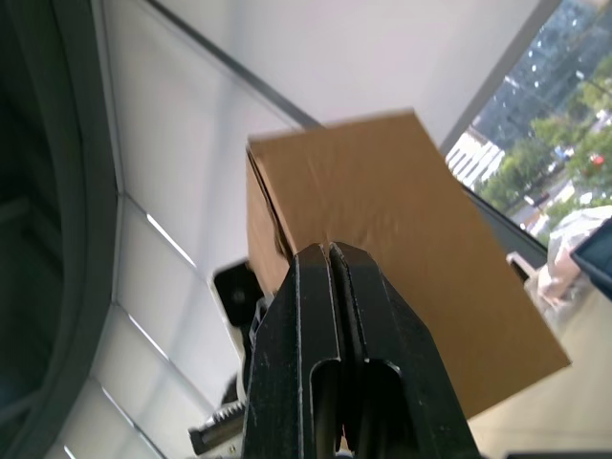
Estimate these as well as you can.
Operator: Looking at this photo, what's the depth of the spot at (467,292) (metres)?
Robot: The camera is 0.116m from the spot at (467,292).
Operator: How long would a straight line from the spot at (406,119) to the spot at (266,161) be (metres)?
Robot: The distance is about 0.057m.
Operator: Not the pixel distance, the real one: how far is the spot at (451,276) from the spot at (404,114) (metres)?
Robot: Just about 0.063m.
